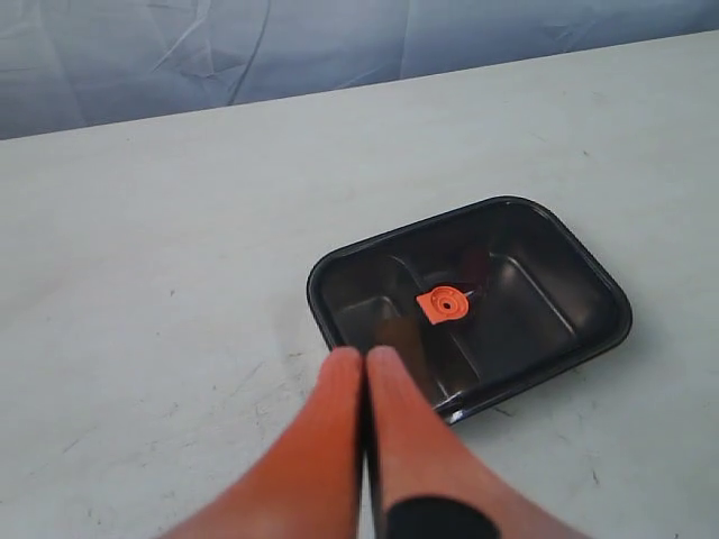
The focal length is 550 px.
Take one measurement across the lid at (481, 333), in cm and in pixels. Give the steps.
True size ~ 15.3 cm
Endpoints: (428, 217), (511, 397)
Apparent size = sqrt((511 - 428)**2 + (397 - 217)**2) = 198 px
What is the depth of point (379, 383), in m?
0.099
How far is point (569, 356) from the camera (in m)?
0.385
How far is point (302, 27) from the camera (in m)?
0.650
